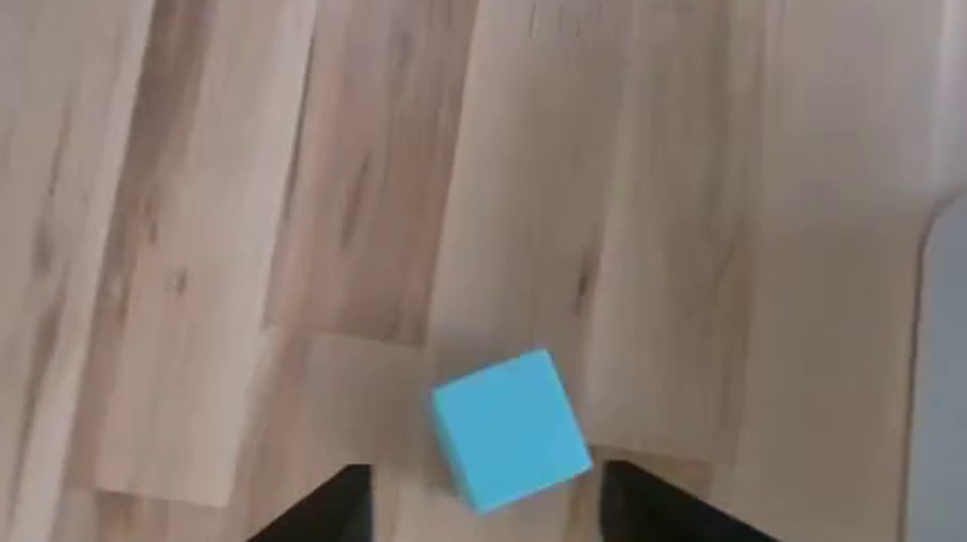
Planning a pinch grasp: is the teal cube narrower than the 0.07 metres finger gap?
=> Yes
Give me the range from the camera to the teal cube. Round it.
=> Approximately 0.16 metres
